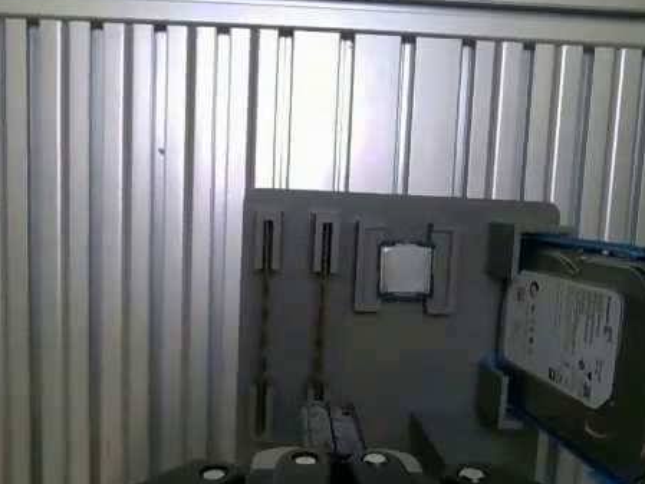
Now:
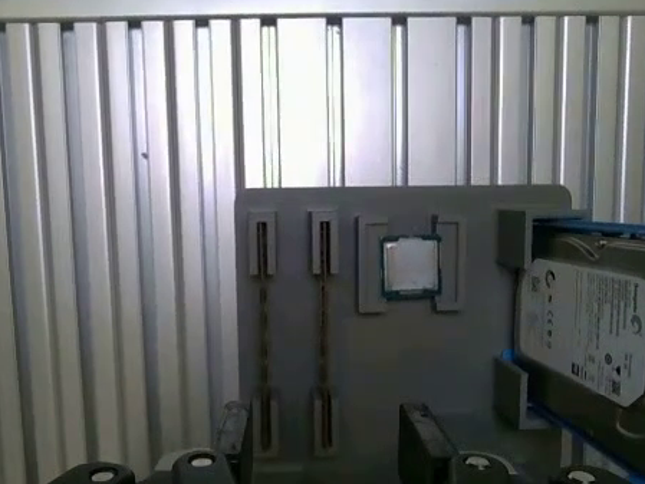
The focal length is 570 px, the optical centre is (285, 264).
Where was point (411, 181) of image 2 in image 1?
[411, 190]
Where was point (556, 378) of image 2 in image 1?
[534, 381]
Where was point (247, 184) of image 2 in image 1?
[257, 184]
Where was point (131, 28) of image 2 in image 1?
[157, 31]
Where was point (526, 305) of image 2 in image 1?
[511, 312]
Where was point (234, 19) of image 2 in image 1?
[254, 29]
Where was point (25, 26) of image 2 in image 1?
[57, 23]
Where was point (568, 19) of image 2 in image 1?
[566, 48]
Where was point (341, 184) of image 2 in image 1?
[344, 189]
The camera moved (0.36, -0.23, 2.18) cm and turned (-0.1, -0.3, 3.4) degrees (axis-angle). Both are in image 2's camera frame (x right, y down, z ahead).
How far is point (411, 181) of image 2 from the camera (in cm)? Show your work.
Match in image 1: (411, 190)
Lens distortion: small
With the camera's turn undone = (411, 190) rotated by (0.1, 0.3, -3.4) degrees = (410, 181)
Shift in x = 410 − 411 = -1 px, too small to triangulate
Estimated depth ≈ 34.7 cm
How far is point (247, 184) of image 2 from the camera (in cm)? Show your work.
Match in image 1: (257, 184)
Lens distortion: small
With the camera's turn undone = (257, 184) rotated by (0.1, 0.3, -3.4) degrees = (255, 185)
Shift in x = 255 − 247 = 8 px, too small to triangulate
Estimated depth ≈ 34.5 cm
